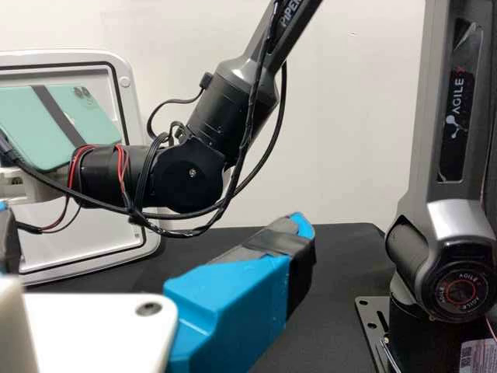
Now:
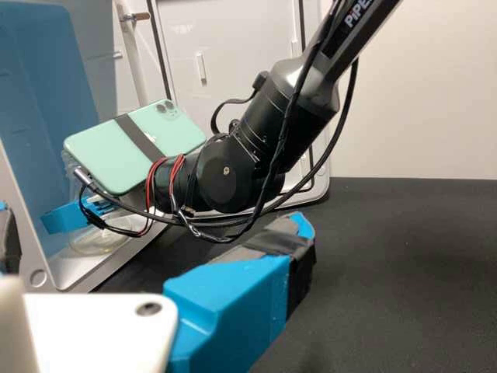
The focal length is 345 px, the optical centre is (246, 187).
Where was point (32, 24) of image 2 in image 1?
out of view
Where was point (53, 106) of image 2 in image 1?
out of view
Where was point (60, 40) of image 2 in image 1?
out of view
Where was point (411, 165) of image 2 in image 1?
[235, 216]
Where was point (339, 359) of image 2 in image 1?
out of view
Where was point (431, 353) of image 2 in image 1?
out of view
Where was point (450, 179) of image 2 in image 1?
[262, 226]
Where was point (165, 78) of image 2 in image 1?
out of view
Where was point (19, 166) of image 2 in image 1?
out of view
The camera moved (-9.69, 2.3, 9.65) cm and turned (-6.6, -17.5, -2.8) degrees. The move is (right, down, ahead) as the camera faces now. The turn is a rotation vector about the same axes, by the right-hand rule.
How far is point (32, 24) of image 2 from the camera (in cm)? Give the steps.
Match in image 1: out of view, so can't triangulate
Depth ~ 50.9 cm
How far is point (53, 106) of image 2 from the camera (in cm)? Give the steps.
Match in image 1: out of view, so can't triangulate
Depth ~ 55.3 cm
